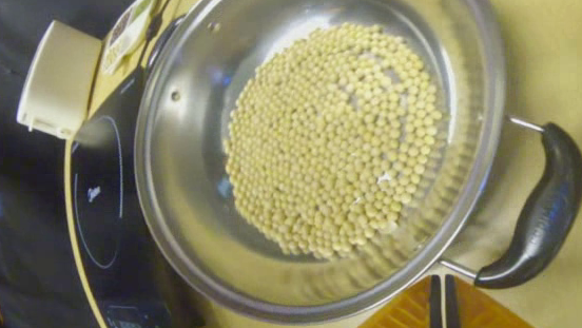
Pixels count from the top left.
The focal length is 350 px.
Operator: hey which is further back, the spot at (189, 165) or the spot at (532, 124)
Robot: the spot at (189, 165)
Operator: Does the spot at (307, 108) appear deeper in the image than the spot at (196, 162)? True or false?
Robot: false
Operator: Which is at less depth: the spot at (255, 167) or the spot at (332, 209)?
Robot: the spot at (332, 209)
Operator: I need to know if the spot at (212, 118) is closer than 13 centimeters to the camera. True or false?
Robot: false
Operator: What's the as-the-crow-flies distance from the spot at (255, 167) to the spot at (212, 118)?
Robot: 7.7 centimeters
